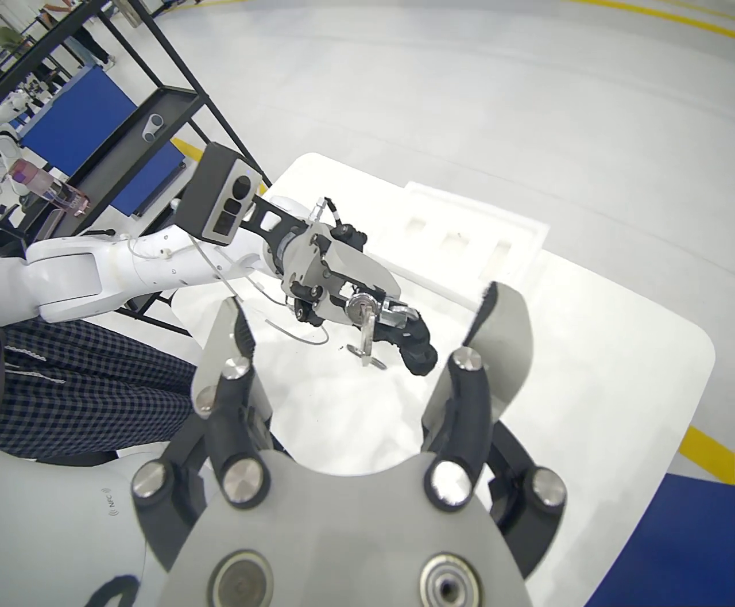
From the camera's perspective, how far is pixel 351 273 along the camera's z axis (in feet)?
0.595

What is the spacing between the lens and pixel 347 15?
2.470 m

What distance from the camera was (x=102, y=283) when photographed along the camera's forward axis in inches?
13.22

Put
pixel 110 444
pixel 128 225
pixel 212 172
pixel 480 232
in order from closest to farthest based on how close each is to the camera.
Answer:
pixel 212 172, pixel 480 232, pixel 110 444, pixel 128 225

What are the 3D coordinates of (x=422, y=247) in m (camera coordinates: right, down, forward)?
(0.136, -0.094, 0.560)

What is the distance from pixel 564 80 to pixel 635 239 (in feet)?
3.688

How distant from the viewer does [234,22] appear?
3.036 m

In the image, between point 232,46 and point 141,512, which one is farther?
point 232,46

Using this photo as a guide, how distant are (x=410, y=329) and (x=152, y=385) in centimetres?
102.6

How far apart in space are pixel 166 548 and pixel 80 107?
1.936m

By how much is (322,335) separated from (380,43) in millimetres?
2616

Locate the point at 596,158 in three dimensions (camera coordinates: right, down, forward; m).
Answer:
(1.175, -0.654, 1.233)

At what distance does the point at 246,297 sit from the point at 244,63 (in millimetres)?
3095

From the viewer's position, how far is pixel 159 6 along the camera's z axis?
10.693ft

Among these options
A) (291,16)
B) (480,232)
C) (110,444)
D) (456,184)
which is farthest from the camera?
(291,16)

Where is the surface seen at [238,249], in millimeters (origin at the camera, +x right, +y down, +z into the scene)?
(-135, -50, 314)

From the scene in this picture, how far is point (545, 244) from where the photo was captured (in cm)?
115.8

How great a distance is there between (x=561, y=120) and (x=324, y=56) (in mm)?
1966

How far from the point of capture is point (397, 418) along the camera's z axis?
48.2cm

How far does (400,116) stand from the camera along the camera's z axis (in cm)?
172.1

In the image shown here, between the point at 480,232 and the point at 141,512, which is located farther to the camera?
the point at 480,232

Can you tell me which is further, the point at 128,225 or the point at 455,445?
the point at 128,225

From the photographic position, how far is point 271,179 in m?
1.812
